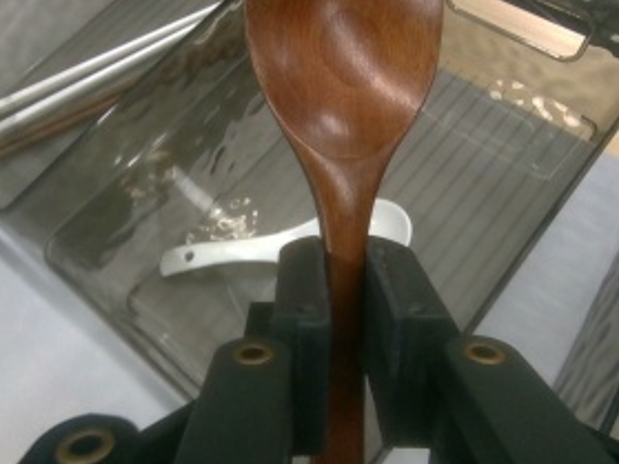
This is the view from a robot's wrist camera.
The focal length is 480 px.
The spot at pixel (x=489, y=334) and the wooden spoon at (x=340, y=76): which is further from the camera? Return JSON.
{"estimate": "spot at pixel (x=489, y=334)"}
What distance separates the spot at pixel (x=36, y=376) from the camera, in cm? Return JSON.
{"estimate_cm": 24.9}
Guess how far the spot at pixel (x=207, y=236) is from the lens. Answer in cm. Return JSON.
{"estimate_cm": 27.3}
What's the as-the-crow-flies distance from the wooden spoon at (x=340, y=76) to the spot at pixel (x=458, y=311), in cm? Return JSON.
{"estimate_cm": 19.0}
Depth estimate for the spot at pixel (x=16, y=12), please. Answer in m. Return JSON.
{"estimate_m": 0.309}
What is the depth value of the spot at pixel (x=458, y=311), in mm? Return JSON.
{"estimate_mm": 246}
